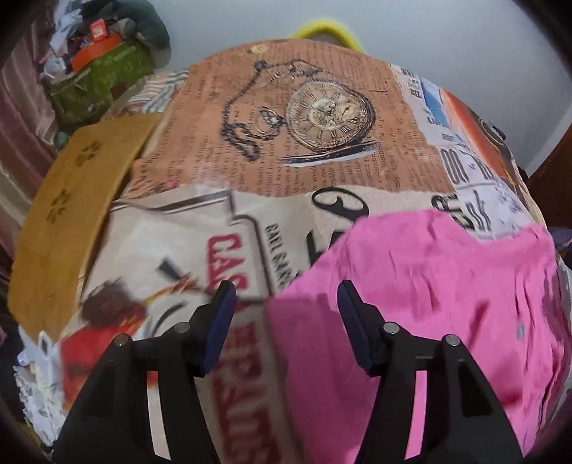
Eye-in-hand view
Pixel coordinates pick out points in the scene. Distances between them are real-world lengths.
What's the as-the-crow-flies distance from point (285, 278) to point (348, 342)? About 8 centimeters.
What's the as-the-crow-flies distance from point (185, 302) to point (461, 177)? About 35 centimeters.
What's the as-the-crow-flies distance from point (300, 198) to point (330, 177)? About 4 centimeters.
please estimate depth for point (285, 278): About 19 centimeters.
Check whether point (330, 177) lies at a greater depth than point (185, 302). Yes.
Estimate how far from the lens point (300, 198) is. About 24 centimeters.
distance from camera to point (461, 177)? About 22 centimeters.
